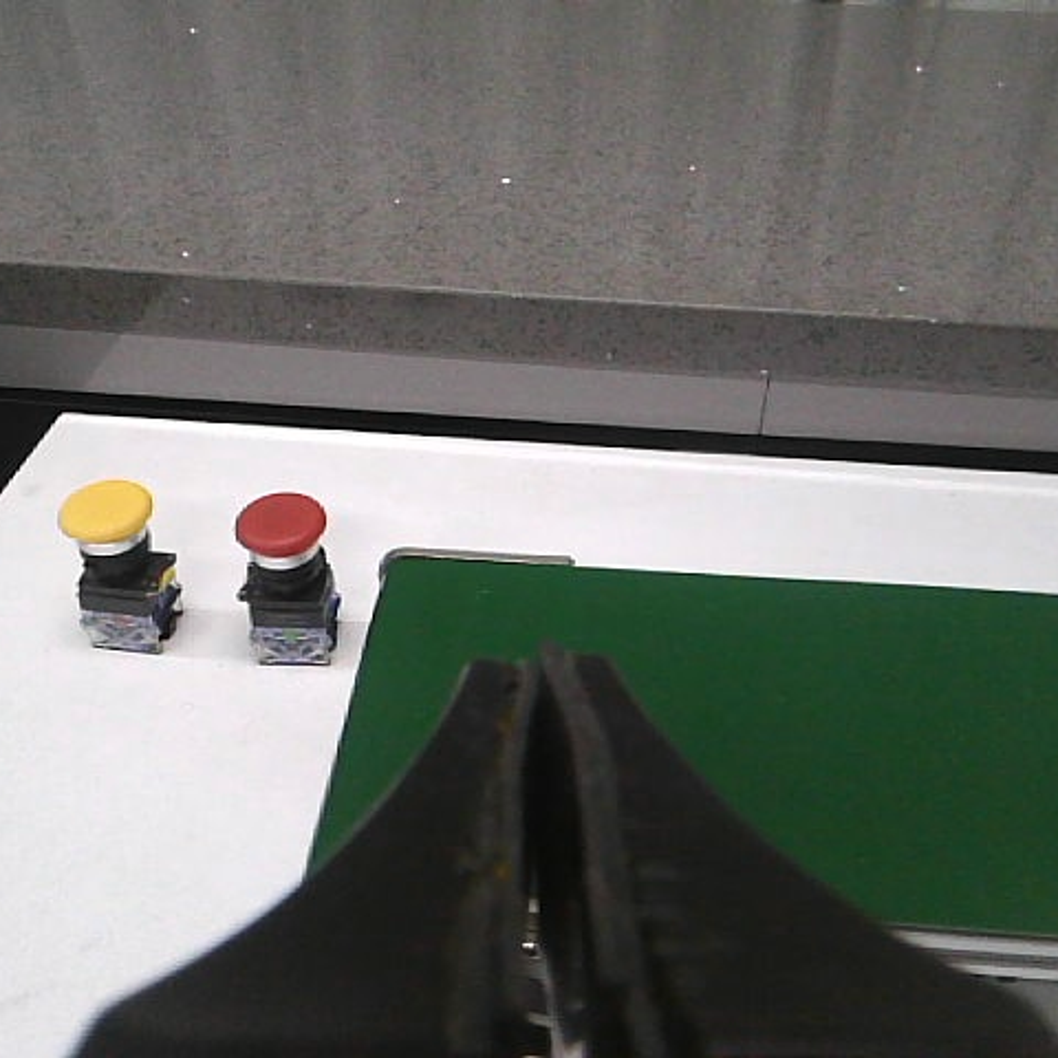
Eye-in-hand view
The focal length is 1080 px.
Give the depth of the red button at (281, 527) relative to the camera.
45.8 centimetres
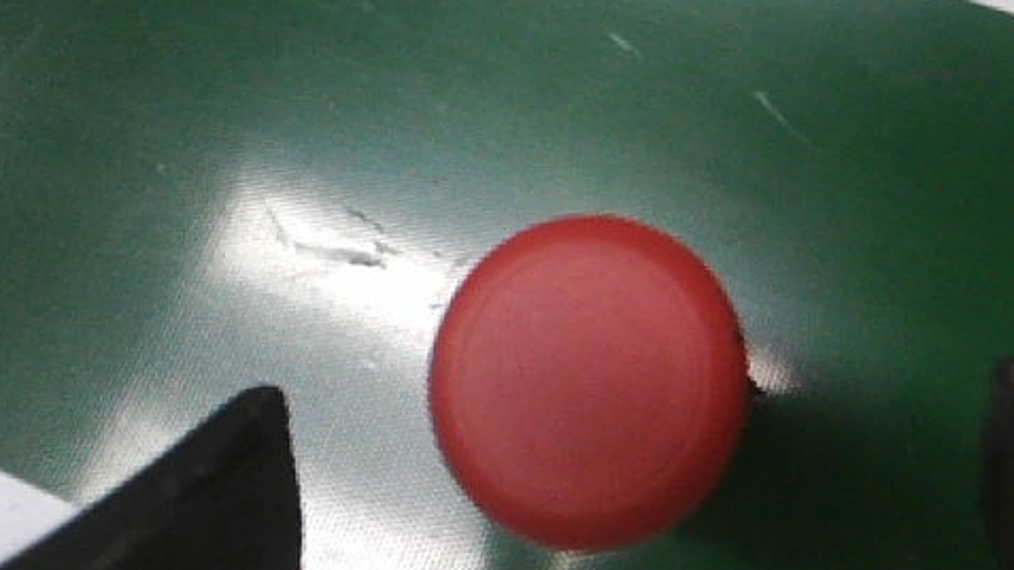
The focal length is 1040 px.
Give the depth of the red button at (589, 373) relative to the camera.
10.9 centimetres
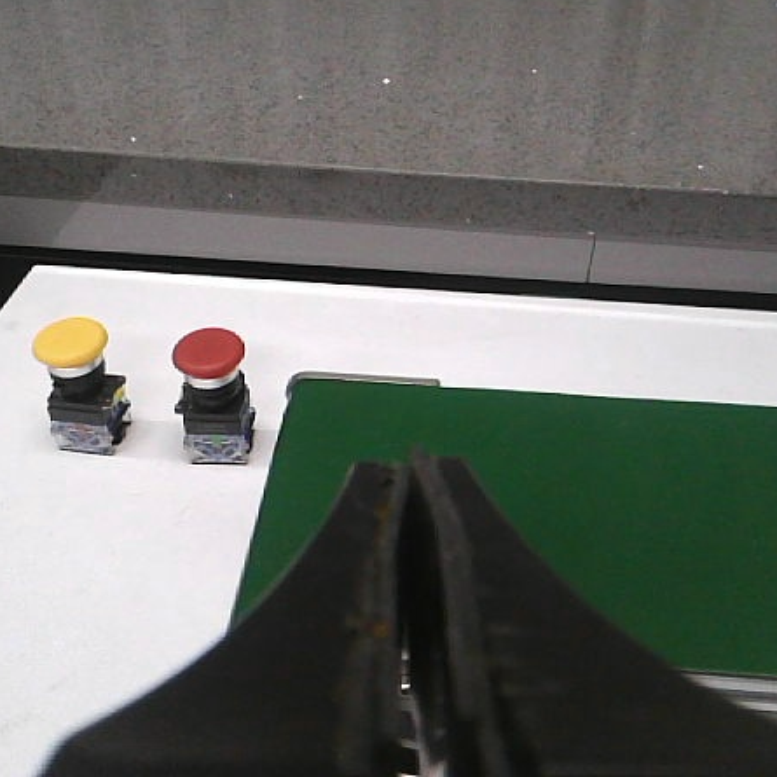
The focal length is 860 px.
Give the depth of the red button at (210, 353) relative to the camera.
46.0 centimetres
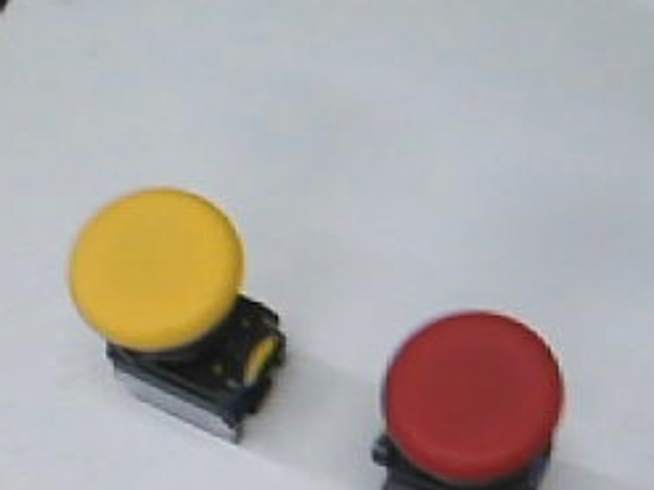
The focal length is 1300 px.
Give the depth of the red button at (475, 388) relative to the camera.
27.1 centimetres
